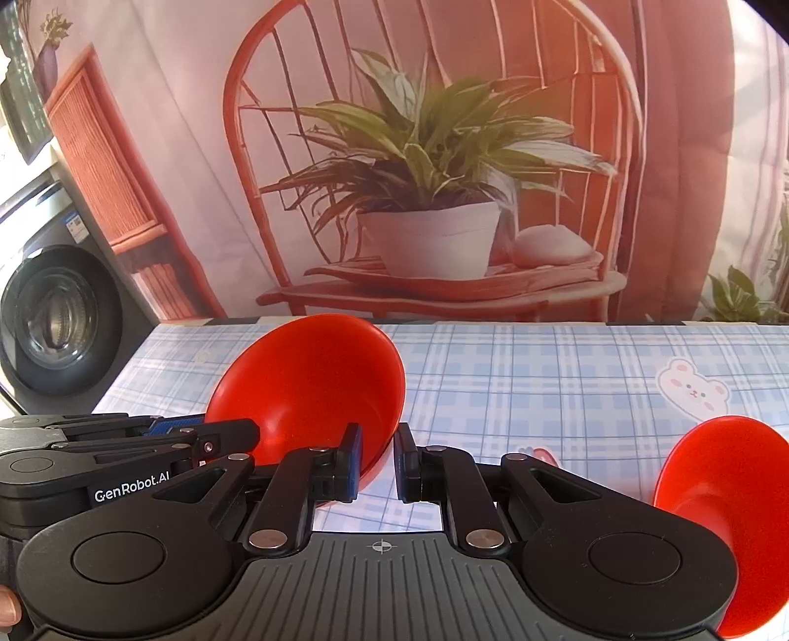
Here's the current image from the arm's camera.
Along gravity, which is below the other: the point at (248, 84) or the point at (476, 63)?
The point at (476, 63)
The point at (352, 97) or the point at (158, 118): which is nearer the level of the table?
The point at (352, 97)
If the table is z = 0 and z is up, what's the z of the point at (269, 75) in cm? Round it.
24 cm
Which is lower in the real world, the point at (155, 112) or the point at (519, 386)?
The point at (519, 386)
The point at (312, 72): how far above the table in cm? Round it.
23 cm
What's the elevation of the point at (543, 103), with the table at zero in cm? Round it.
16 cm
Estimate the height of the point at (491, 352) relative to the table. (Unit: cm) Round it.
0 cm
